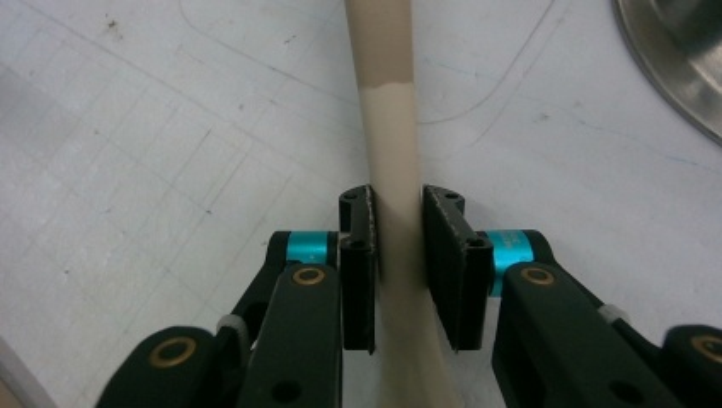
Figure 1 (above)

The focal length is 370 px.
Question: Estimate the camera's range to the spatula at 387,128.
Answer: approximately 9 centimetres

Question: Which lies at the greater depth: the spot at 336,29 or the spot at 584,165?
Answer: the spot at 336,29

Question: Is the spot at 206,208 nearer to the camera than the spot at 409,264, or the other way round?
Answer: the spot at 409,264

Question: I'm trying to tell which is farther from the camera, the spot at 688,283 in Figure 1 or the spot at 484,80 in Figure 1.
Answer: the spot at 484,80 in Figure 1

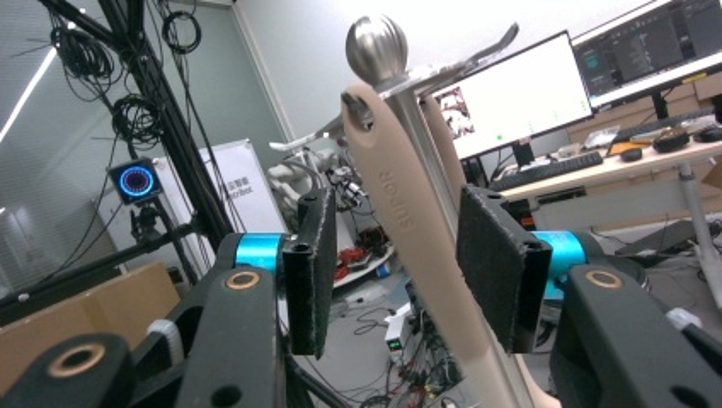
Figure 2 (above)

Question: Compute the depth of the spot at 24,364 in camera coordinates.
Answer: approximately 145 centimetres

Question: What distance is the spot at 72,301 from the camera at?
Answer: approximately 162 centimetres

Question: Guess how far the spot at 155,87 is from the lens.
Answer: approximately 131 centimetres

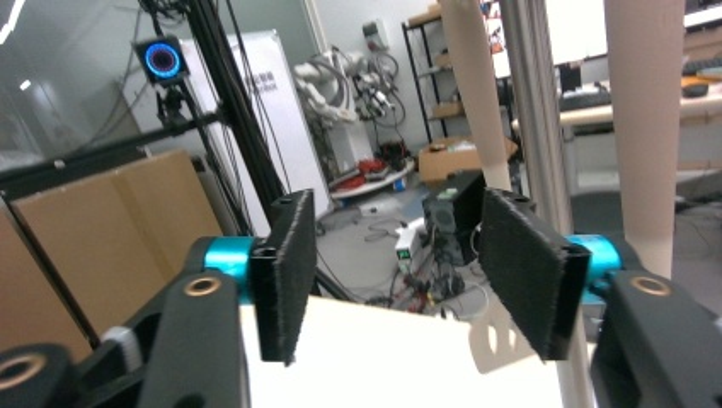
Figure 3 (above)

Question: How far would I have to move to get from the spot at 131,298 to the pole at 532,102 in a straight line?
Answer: approximately 199 centimetres

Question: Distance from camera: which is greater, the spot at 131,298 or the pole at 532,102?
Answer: the spot at 131,298

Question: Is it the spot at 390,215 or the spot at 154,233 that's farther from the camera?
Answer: the spot at 390,215

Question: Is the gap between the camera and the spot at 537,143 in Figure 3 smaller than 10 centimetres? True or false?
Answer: false

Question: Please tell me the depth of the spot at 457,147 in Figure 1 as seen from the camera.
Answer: approximately 11 centimetres

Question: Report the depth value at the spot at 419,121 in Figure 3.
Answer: approximately 329 centimetres

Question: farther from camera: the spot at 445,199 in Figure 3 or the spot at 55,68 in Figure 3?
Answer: the spot at 55,68 in Figure 3

